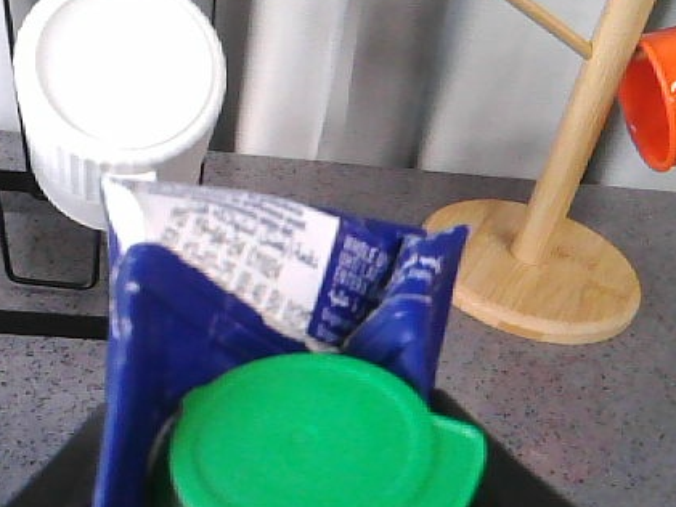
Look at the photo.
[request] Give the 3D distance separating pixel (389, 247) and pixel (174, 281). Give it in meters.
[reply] 0.028
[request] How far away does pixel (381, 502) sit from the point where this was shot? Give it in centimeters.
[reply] 7.8
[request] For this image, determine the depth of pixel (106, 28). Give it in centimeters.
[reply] 28.3
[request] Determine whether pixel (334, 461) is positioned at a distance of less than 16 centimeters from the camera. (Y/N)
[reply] Y
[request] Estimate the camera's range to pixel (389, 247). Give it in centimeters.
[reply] 10.1
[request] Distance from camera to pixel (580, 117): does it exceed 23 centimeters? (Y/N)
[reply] Y
